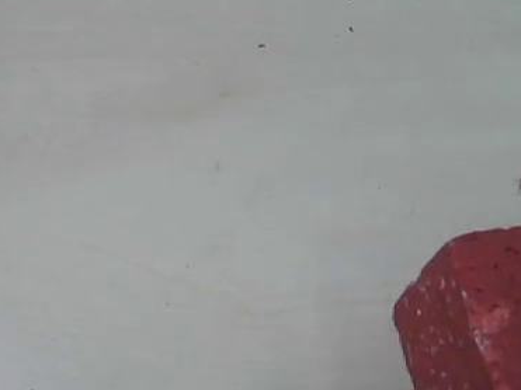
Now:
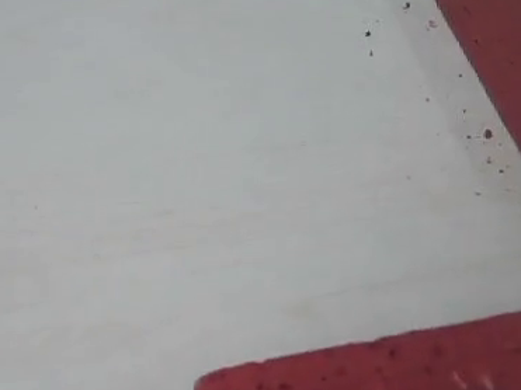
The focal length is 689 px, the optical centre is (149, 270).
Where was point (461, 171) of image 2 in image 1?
out of view
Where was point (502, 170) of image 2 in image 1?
out of view
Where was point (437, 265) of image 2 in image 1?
out of view
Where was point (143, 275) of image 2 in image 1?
[518, 68]
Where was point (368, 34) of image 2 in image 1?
out of view
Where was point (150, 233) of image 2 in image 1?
out of view
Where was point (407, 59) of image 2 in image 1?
out of view
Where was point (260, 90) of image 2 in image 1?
out of view
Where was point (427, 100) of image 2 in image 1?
out of view
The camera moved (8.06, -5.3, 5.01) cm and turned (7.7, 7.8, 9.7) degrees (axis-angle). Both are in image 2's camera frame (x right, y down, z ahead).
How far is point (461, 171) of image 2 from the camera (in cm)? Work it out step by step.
Same point in image 1: out of view, so can't triangulate
Estimated depth ≈ 22.4 cm
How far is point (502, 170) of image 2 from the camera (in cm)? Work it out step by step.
Same point in image 1: out of view, so can't triangulate
Estimated depth ≈ 22.4 cm
